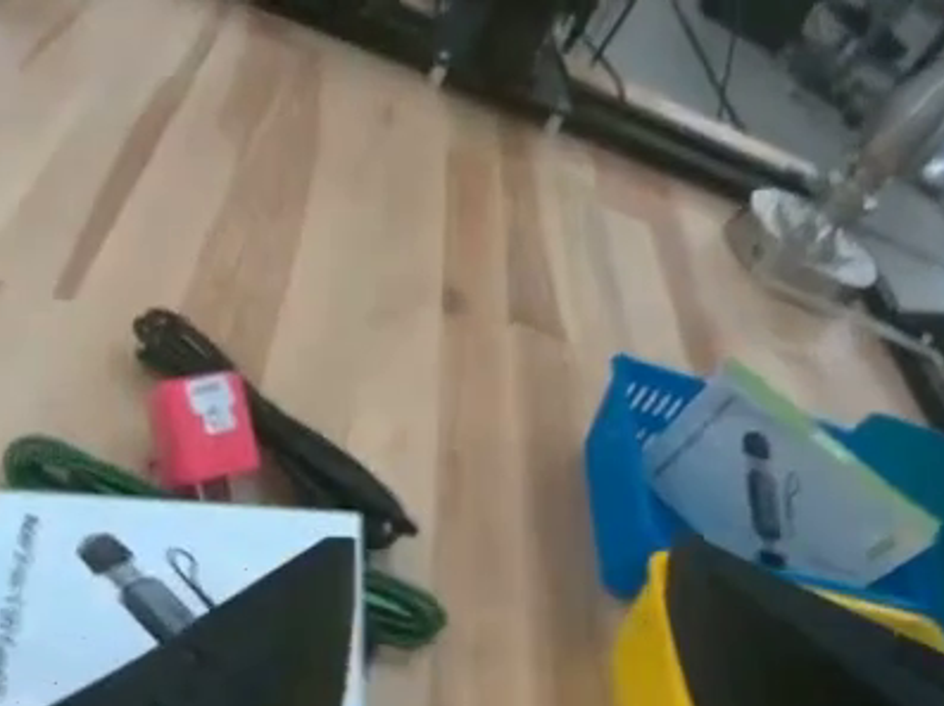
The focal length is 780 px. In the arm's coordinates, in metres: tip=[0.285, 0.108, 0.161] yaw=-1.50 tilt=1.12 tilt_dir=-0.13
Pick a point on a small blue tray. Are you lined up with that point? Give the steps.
Small blue tray: at (628, 464)
Going straight down, the gripper lands: below the image
Gap right in the image ≈ 0.133 m
Gap up in the image ≈ 0.158 m
Image right, in the arm's axes = (cos(yaw), sin(yaw)) = (cos(-1.50), sin(-1.50)) = (0.071, -0.997)
Image up, in the arm's axes = (-sin(yaw), cos(yaw)) = (0.997, 0.071)
Move = gap right × image right + gap up × image up = 0.133 × (0.071, -0.997) + 0.158 × (0.997, 0.071) = (0.167, -0.121) m
Goal = tip + move = (0.285, 0.108) + (0.167, -0.121) = (0.452, -0.013) m
Length of the move = √(0.167² + (-0.121)²) = 0.206 m
Lined up (within 0.02 m)? 0.206 ≥ 0.02, so no
